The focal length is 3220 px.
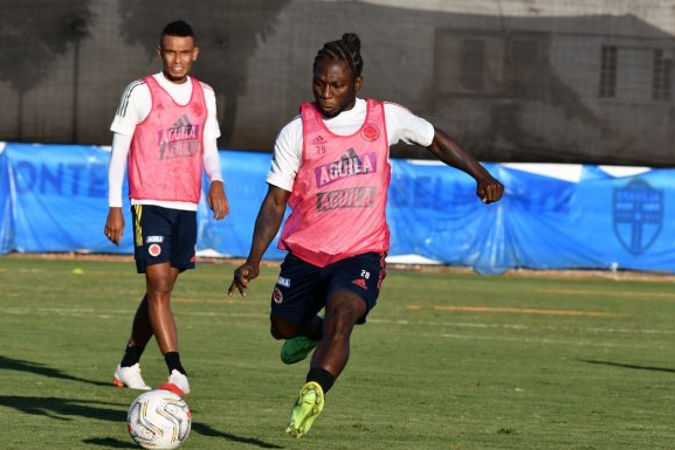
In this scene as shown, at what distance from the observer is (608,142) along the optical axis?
48838 mm

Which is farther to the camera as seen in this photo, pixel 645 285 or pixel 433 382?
pixel 645 285

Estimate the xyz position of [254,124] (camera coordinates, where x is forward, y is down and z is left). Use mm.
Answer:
(47989, -1500, 1239)

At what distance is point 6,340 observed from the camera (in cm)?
2570

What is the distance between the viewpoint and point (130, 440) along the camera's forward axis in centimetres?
1536

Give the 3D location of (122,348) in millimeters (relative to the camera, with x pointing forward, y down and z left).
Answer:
(25335, 976, 1695)

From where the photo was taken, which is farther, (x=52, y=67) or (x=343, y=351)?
(x=52, y=67)

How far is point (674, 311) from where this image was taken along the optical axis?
1527 inches

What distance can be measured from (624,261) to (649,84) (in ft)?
13.4

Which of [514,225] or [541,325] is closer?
[541,325]

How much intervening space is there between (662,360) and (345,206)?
37.2ft

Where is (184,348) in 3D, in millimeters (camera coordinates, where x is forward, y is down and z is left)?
(25698, 990, 1224)

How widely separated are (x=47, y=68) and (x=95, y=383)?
27.7 meters

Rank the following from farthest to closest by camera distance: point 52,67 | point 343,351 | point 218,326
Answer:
point 52,67 → point 218,326 → point 343,351

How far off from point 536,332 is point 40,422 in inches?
614

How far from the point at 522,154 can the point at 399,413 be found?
1225 inches

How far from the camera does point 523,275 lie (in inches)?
2031

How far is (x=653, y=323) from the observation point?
35027 millimetres

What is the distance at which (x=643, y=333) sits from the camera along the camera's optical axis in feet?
106

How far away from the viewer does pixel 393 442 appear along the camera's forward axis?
1554 cm

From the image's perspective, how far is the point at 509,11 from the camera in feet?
160

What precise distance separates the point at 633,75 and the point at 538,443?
107ft

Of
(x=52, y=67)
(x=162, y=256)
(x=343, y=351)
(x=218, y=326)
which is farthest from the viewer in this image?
(x=52, y=67)
